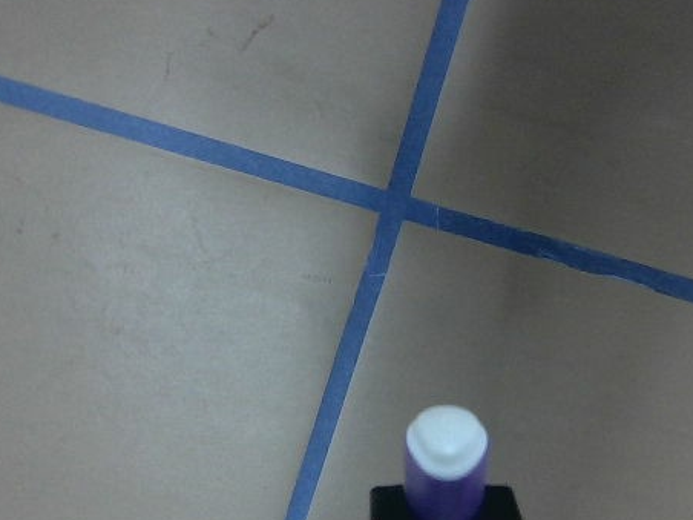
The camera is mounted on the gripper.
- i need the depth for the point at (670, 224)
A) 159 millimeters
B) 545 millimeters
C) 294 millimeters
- C
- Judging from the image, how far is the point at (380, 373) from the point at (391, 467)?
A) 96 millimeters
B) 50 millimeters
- B
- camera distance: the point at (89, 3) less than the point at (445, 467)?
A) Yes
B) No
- B
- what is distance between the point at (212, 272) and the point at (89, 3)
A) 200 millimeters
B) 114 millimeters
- B
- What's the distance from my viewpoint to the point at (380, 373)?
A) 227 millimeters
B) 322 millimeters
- B
